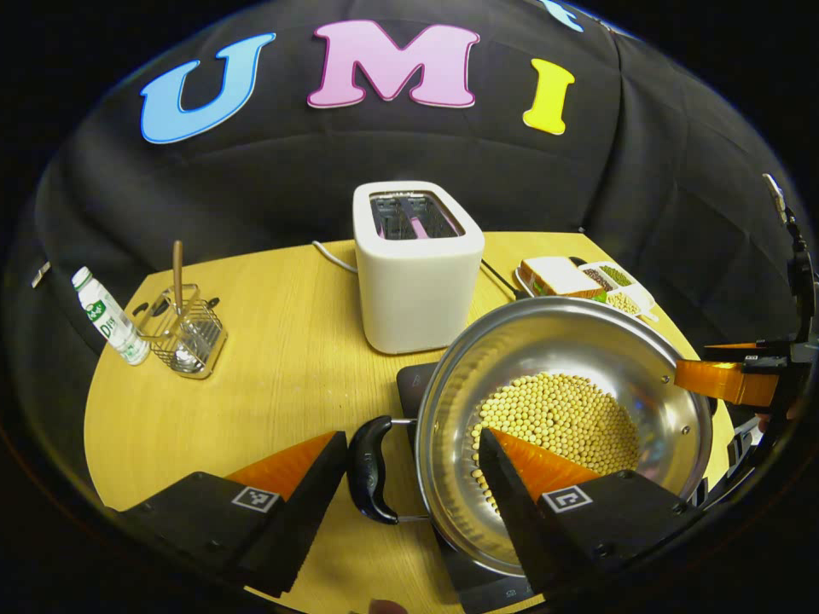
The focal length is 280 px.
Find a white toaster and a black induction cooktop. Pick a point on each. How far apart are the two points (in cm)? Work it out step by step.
White toaster: at (414, 264), depth ~ 23.1 cm
Black induction cooktop: at (412, 383), depth ~ 24.3 cm
Gap in the image plane ~ 11.8 cm
Depth gap = 24.3 - 23.1 = 1.2 cm
Straight-line distance = sqrt(gap in the image plane**2 + depth gap**2) = sqrt(11.8**2 + 1.2**2) = 11.9 cm
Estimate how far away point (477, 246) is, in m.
0.236
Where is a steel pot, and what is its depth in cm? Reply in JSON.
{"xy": [550, 349], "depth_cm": 22.6}
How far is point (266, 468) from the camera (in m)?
0.087
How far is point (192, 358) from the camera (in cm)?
26.3
